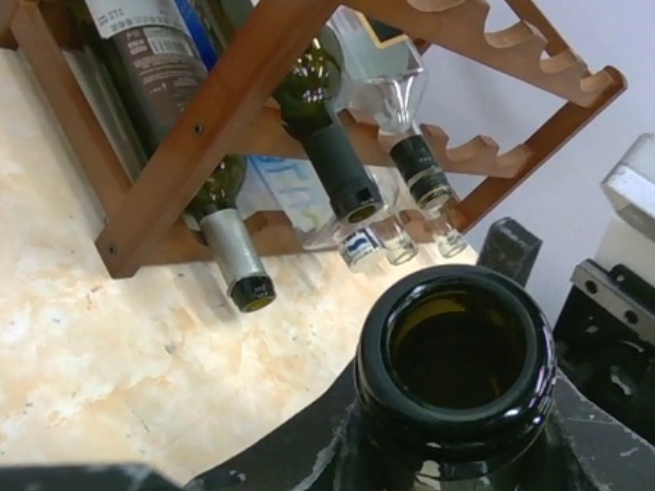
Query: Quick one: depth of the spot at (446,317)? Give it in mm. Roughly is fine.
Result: 105
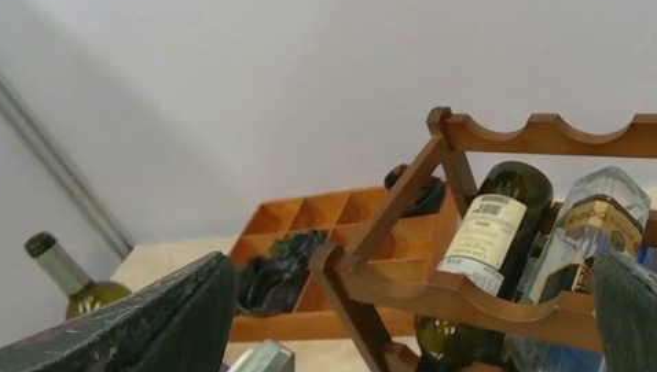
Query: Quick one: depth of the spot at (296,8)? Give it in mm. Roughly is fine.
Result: 805
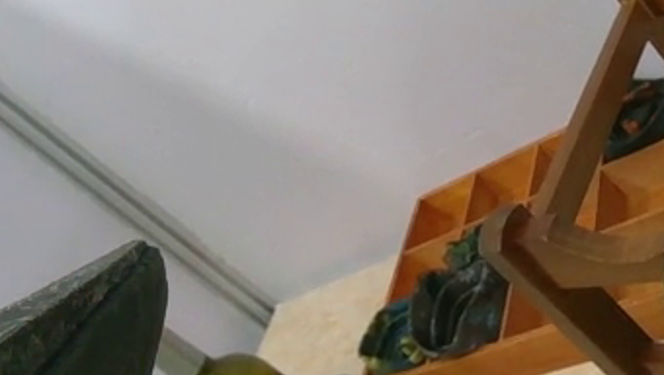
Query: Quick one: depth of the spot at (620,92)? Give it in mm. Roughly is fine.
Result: 471
